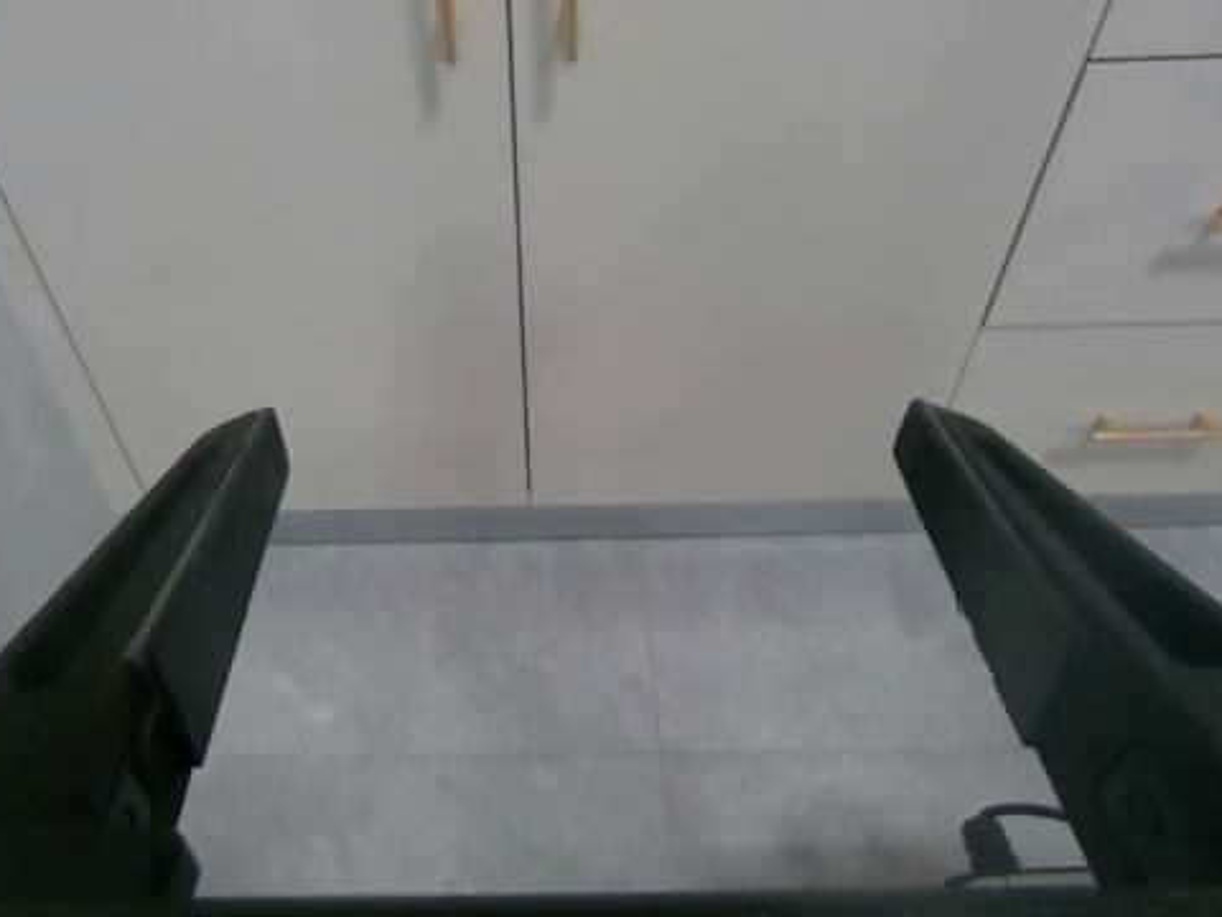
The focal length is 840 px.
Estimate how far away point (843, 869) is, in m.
0.767
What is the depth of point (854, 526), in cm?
104.0
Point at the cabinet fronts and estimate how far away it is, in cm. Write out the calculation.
Location: (739, 230)
Edge pixels: (525, 250), (1006, 250)
Size in pixels = 1006 − 525 = 481 px
Actual size ≈ 41.6 cm
Depth = focal length × actual size ÷ size in pixels = 840 × 41.6 ÷ 481 = 72.6 cm
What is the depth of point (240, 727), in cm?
88.5
